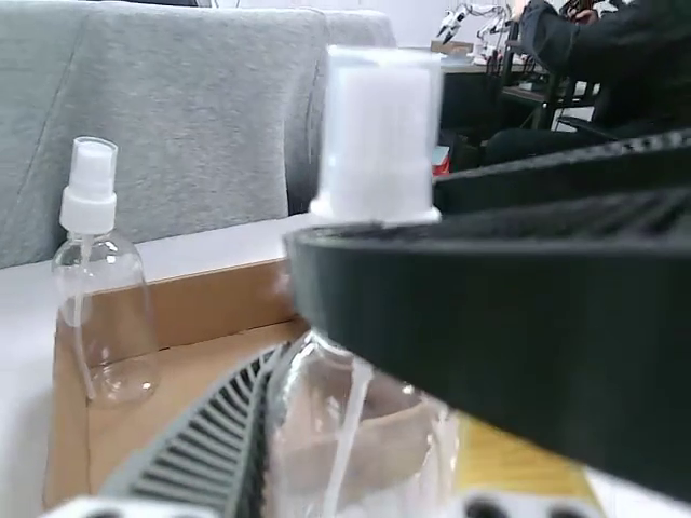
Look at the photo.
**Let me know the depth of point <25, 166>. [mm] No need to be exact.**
Around 365mm.

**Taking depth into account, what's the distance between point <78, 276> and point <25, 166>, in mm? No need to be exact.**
Around 177mm.

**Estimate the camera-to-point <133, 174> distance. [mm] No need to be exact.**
Around 406mm.

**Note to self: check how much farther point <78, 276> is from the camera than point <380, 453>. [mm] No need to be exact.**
Around 155mm.

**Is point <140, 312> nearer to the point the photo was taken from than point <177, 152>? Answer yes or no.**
Yes.

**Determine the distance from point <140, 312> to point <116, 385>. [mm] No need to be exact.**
Around 45mm.

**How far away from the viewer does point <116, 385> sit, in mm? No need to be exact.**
Around 272mm.

